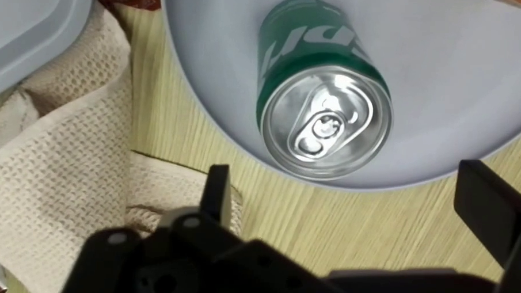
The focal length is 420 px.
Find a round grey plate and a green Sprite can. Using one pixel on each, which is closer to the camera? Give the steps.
Round grey plate: at (438, 84), depth ≈ 27.8 cm
Green Sprite can: at (326, 124), depth ≈ 17.0 cm
Comparison: 17.0 < 27.8
Closer to the camera: green Sprite can
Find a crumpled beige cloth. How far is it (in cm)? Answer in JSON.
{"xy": [60, 177], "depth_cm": 24.2}
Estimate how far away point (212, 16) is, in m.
0.25
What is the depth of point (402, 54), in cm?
26.7
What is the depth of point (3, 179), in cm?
23.3
